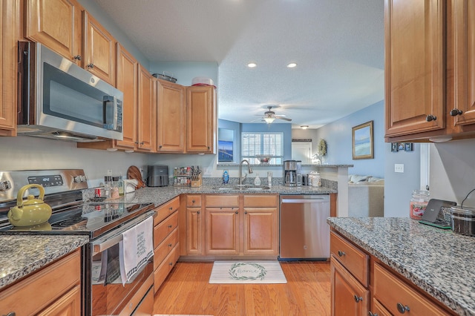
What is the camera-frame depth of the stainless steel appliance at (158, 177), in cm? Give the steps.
Opposite edges: (146, 175), (168, 175)
Real size parallel to the image plane ~ 28.8 cm
Apparent size = 168 - 146 = 22 px
Focal length ~ 230 px
Depth = focal length * real size / apparent size = 230 * 28.8 / 22 = 301.1 cm
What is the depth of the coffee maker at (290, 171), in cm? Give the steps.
Opposite edges: (290, 160), (290, 186)
Real size parallel to the image plane ~ 35.6 cm
Apparent size = 186 - 160 = 26 px
Depth = focal length * real size / apparent size = 230 * 35.6 / 26 = 314.9 cm
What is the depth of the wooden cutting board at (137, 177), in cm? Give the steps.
Opposite edges: (131, 165), (138, 189)
Real size parallel to the image plane ~ 30.3 cm
Apparent size = sqrt((138 - 131)**2 + (189 - 165)**2) = 25 px
Depth = focal length * real size / apparent size = 230 * 30.3 / 25 = 278.8 cm
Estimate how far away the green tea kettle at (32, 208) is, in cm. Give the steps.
Opposite edges: (7, 212), (52, 212)
Real size parallel to the image plane ~ 21.3 cm
Apparent size = 52 - 7 = 45 px
Depth = focal length * real size / apparent size = 230 * 21.3 / 45 = 108.9 cm
